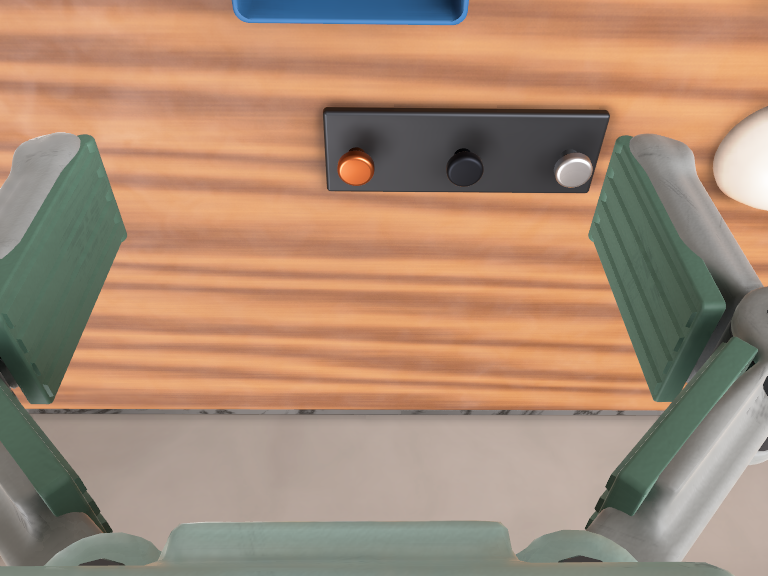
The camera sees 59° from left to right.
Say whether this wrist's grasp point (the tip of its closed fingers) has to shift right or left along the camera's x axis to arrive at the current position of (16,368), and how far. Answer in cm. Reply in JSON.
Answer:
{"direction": "left", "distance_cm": 5.1}

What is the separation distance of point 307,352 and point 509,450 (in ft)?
4.814

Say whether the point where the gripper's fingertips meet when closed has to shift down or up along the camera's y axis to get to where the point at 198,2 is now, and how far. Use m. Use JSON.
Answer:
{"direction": "up", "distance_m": 0.209}

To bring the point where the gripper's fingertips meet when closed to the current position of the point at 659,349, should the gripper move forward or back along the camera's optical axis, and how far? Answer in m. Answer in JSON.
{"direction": "back", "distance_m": 0.026}

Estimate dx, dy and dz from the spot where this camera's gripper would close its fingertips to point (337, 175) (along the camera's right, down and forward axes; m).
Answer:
(-0.040, -0.088, 0.519)

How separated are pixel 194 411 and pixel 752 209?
6.258 feet

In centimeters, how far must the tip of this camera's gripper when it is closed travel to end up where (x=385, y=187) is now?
53.5

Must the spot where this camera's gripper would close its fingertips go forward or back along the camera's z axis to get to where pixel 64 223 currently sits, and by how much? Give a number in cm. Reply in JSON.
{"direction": "back", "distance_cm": 2.2}

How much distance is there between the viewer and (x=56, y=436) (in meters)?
2.183

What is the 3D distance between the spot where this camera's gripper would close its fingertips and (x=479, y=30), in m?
0.479

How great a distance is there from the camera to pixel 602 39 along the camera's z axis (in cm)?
57.1

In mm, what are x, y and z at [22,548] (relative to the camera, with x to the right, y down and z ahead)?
(-41, 30, 77)

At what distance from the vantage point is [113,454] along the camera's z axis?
84.27 inches

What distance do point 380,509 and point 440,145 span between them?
1606mm

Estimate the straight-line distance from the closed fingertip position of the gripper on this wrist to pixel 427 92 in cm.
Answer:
49.6

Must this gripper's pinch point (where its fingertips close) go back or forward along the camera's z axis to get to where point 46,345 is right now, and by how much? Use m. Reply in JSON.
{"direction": "back", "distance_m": 0.027}

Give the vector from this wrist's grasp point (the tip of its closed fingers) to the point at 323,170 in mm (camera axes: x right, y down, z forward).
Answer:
(-54, -94, 529)

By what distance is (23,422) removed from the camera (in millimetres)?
81

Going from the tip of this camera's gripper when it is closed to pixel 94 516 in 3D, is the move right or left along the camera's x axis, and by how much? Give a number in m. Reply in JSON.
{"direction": "left", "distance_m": 0.030}

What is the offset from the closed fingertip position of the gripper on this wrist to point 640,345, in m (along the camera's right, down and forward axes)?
(0.049, 0.030, -0.019)
